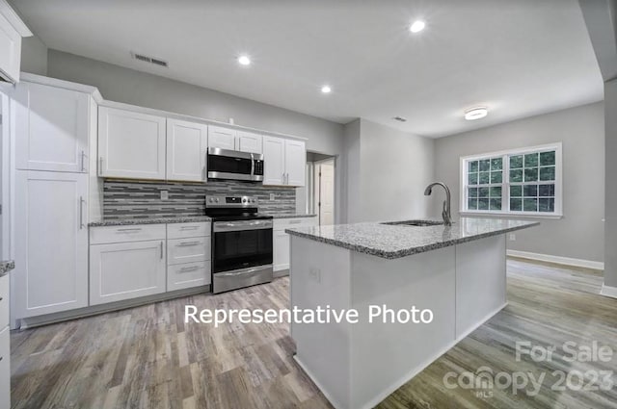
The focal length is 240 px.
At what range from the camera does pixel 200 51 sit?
2.50 m

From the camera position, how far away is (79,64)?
8.46ft

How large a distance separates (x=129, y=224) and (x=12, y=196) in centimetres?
80

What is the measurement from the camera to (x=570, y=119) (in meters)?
3.95

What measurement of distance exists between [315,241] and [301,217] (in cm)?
219

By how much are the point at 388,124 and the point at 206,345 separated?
15.4 feet

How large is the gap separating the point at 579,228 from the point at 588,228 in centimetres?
9

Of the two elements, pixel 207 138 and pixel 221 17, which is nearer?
pixel 221 17

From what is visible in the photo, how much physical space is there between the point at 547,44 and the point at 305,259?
313cm

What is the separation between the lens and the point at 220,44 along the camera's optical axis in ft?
7.80

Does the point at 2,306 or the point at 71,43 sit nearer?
the point at 2,306

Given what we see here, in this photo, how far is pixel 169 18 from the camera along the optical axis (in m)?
2.03

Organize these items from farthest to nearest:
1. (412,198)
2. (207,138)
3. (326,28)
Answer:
(412,198) > (207,138) > (326,28)

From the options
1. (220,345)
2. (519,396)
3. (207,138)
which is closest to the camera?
(519,396)

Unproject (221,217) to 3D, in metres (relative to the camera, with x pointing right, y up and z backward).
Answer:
(-1.06, -0.16, -2.89)

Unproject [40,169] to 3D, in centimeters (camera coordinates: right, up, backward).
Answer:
(-225, 29, -202)

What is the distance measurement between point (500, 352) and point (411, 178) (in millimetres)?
4190

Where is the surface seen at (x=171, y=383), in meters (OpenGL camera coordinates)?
(-0.82, -1.07, -1.42)

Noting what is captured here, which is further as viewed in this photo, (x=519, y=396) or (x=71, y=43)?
(x=71, y=43)

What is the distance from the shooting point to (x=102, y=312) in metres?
2.32

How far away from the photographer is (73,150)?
2.14 meters

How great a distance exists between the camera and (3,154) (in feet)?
6.23

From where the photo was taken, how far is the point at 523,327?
2.04 m
